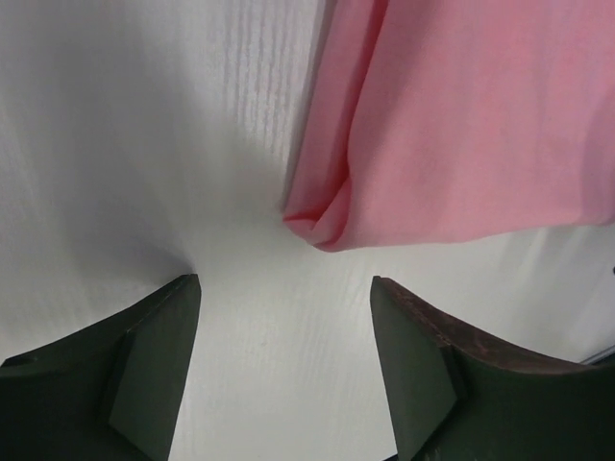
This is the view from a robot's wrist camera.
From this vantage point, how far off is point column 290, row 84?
5.0 in
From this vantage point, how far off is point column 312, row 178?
5.8 in
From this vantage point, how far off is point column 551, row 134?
7.1 in
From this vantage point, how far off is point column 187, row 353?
5.2 in
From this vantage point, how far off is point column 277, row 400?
8.5 in
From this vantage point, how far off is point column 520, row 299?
11.4 in
